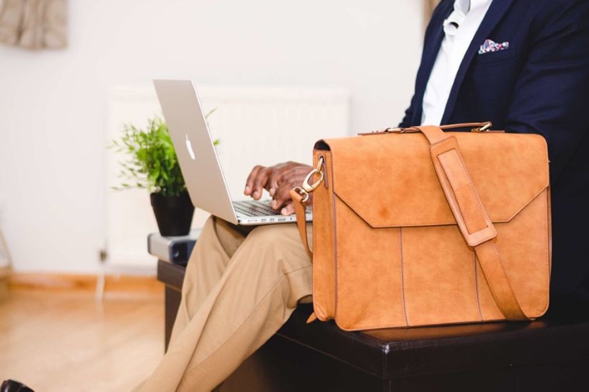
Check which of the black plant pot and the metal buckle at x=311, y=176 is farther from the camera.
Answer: the black plant pot
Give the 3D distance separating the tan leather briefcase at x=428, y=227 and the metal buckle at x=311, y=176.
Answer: 0.7 ft
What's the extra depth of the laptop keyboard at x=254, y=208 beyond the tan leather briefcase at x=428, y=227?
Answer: 1.2 ft
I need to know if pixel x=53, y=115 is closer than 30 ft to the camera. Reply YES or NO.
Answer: YES
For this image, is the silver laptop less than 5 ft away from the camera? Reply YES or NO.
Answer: NO
